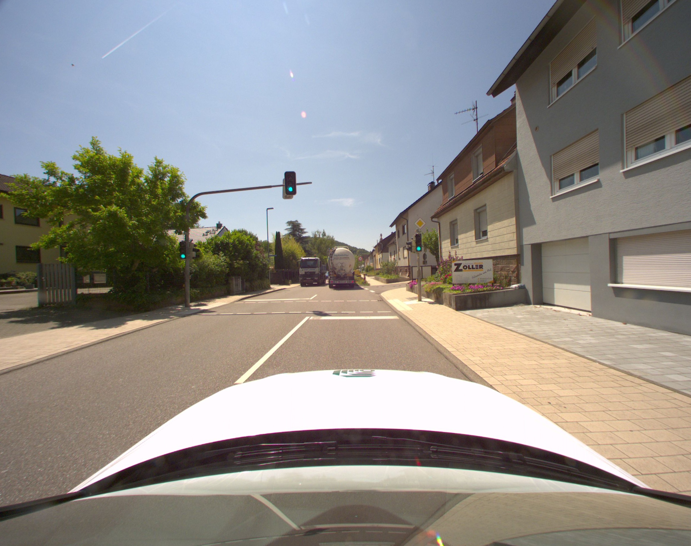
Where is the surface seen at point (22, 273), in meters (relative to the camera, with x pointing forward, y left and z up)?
(19.10, 24.23, -0.15)

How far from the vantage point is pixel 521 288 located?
368 inches

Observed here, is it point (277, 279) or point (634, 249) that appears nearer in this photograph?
point (634, 249)

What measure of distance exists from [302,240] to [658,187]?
70251 mm

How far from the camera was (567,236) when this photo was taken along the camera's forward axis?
294 inches

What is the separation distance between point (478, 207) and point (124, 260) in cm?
1637

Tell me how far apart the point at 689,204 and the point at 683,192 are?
254mm

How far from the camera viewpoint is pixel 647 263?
219 inches

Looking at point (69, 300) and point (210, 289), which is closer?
point (69, 300)

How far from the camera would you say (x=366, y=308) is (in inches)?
428

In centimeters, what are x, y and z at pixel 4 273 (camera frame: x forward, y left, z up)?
(1816, 2430, -14)

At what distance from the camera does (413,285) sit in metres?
15.8

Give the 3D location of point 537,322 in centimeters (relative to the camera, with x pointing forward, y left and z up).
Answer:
(657, -474, -127)

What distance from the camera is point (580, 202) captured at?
6988 mm

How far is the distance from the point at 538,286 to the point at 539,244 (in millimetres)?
1437

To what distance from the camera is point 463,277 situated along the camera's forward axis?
10329mm

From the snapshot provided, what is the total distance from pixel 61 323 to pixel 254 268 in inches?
517

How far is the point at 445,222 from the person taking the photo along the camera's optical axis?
16.9 m

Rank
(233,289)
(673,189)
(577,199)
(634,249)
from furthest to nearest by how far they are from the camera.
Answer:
(233,289) > (577,199) > (634,249) > (673,189)

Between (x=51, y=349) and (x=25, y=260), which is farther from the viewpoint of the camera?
(x=25, y=260)

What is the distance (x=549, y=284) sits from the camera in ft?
28.7

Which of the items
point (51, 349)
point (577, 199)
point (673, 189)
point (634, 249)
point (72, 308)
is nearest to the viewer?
point (673, 189)

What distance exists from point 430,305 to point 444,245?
7.68m
